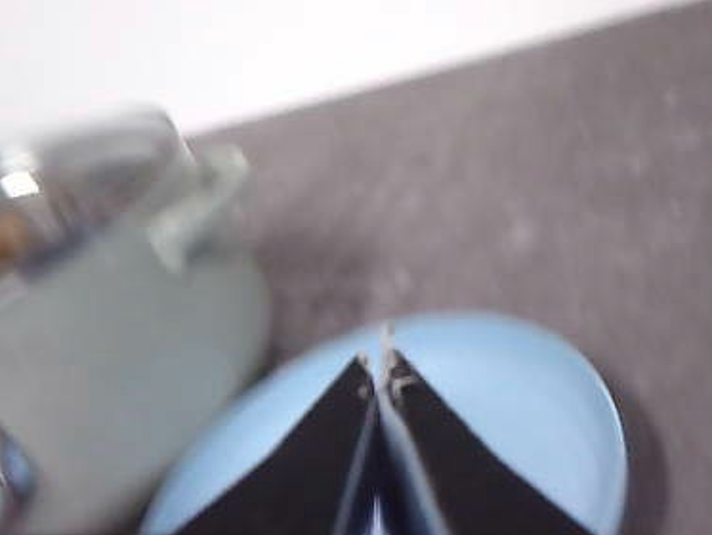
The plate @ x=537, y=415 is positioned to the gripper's right.
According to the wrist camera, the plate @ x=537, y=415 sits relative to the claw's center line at 5.4 inches down.
